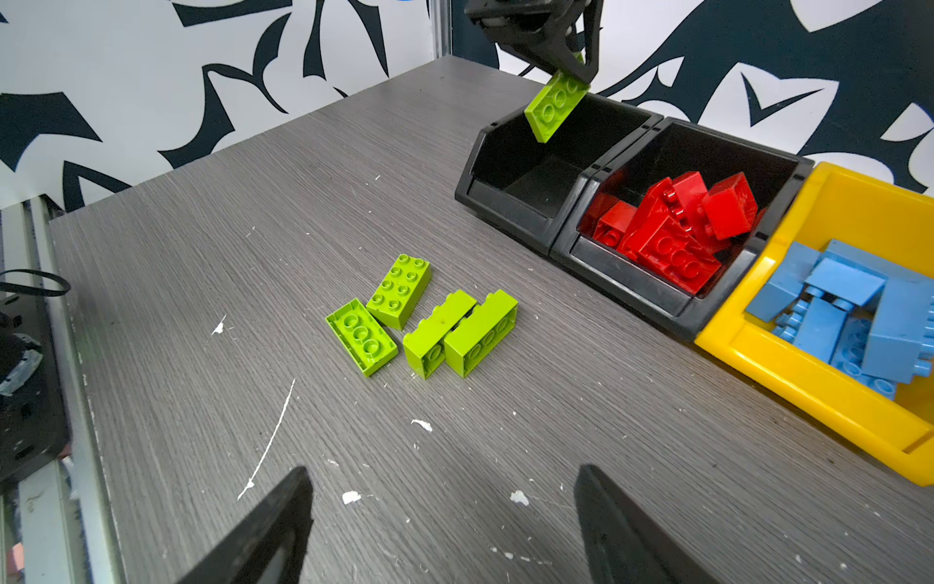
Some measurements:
Going from the joined black bin seen at x=679, y=147 to the green lego seen at x=371, y=347 in camera left/right, up/down and forward/back terms: 29.1cm left, 17.6cm down and 5.8cm back.
From the camera's view, relative to the yellow bin seen at x=832, y=203, the green lego seen at x=371, y=347 is on the left.
Horizontal move in the image needed to bring the green brick seen at x=488, y=325 to the joined black bin seen at x=679, y=147: right.
